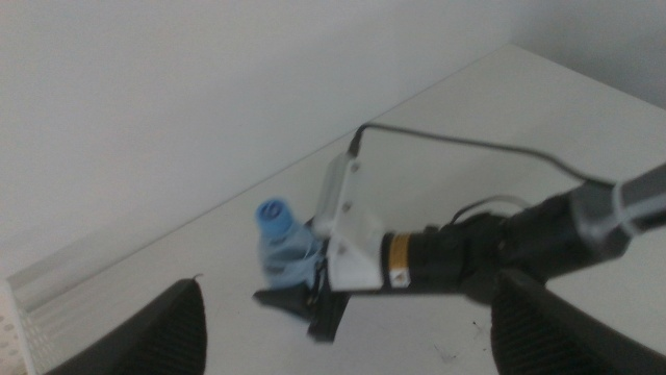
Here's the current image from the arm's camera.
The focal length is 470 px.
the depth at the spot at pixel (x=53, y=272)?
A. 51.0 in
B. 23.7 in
B
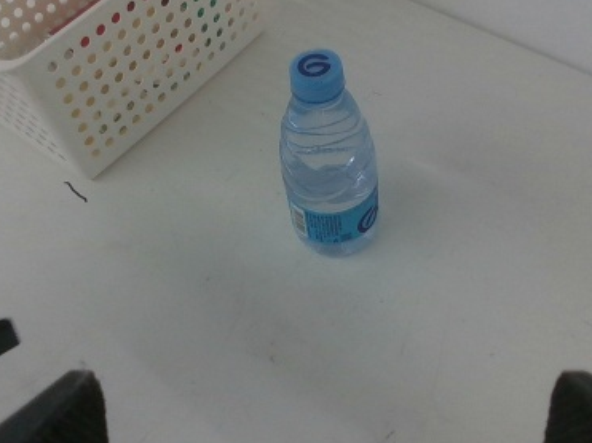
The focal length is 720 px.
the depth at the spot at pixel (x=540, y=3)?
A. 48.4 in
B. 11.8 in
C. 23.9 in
C
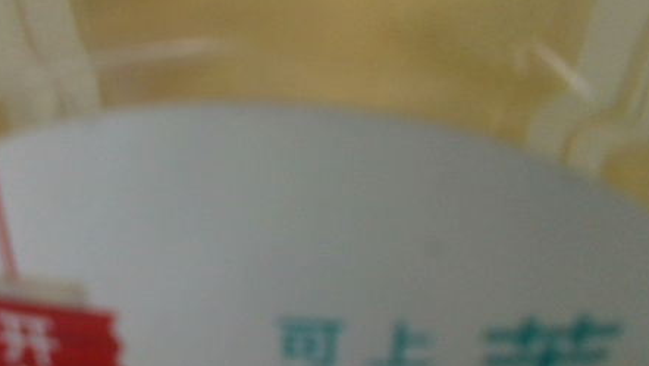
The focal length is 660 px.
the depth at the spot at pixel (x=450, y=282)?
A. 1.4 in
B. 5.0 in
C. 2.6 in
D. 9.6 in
B
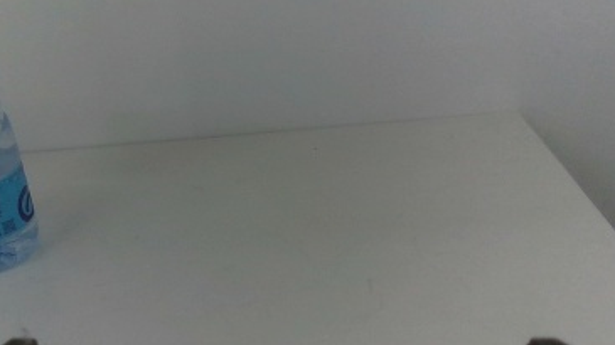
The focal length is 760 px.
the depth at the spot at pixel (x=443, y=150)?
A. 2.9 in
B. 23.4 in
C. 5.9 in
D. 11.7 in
B
